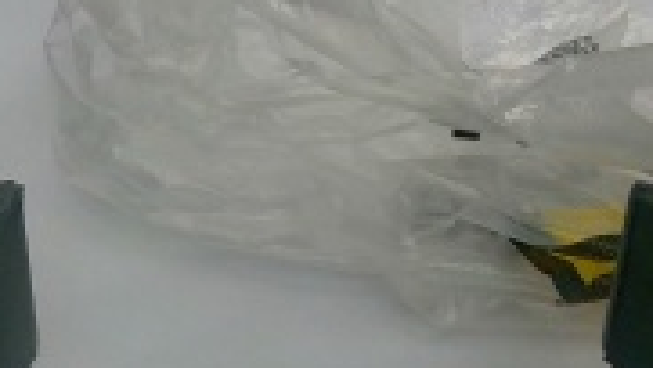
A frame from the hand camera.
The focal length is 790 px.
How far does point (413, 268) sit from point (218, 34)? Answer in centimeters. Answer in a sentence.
It comes to 7.0 centimetres.

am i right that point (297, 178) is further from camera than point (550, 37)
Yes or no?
No.

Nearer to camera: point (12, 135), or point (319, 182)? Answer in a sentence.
Point (319, 182) is closest.

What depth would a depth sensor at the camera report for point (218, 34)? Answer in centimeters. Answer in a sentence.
The camera is 18.0 centimetres from point (218, 34).

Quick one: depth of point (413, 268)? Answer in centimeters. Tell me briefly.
18.5 centimetres.

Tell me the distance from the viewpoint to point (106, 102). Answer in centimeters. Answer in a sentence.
I'd say 19.8 centimetres.

